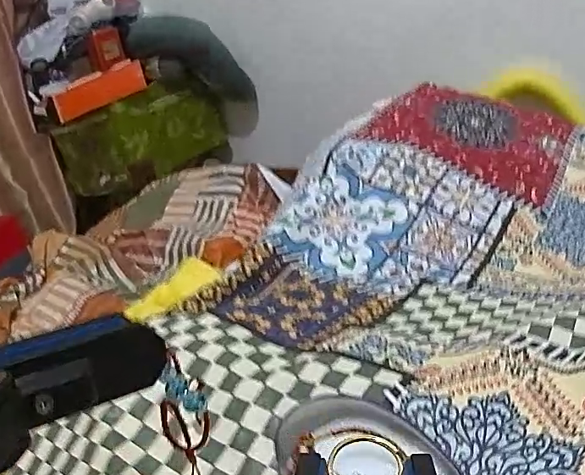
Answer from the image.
| deeper of the surface at (x=306, y=145) and the surface at (x=559, y=234) | The surface at (x=306, y=145) |
| the surface at (x=311, y=227) depth estimate | 51.5 cm |
| the surface at (x=348, y=152) depth from viewpoint | 58.7 cm |
| the surface at (x=350, y=375) z distance from camera | 30.4 cm |
| the surface at (x=107, y=57) camera distance | 142.4 cm |
| point-to-point distance the surface at (x=350, y=375)–the surface at (x=306, y=145) | 149.3 cm |
| the surface at (x=371, y=179) depth estimate | 56.1 cm |
